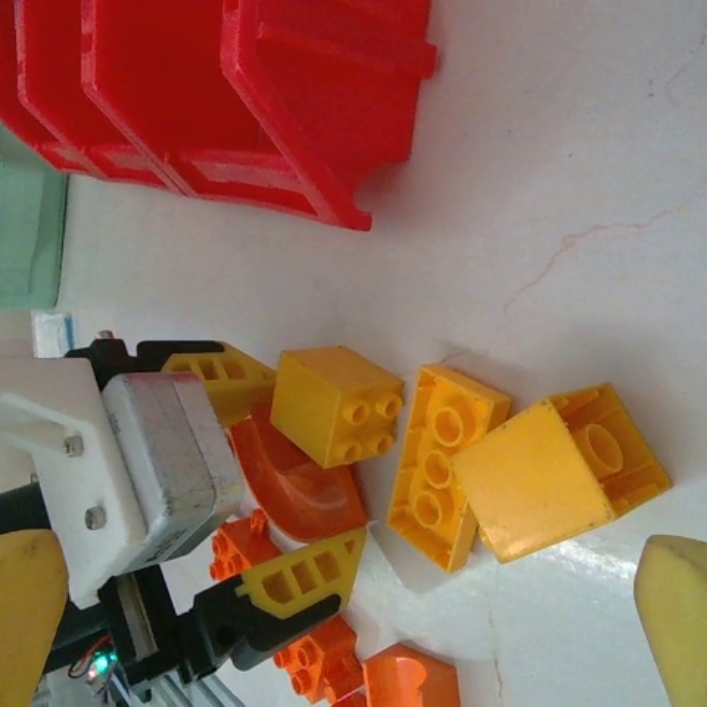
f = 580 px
Input: To pick up the yellow brick at pixel [570, 464], how wide is it across?
(1) 6.0 cm
(2) 1.6 cm
(3) 3.1 cm
Output: 3
Input: Please compute the straight-line distance between the yellow brick at pixel [570, 464] and the boxy yellow block at pixel [455, 408].
(1) 23.3 cm
(2) 2.7 cm
(3) 11.3 cm
(4) 5.5 cm
Output: 4
Input: Quick question, how long is the yellow brick at pixel [570, 464]?
(1) 4.8 cm
(2) 1.3 cm
(3) 0.7 cm
(4) 2.5 cm
Output: 1
Input: Which would the camera see as farther away: the boxy yellow block at pixel [455, 408] or the yellow brick at pixel [570, 464]?
(1) the yellow brick
(2) the boxy yellow block
Output: 2
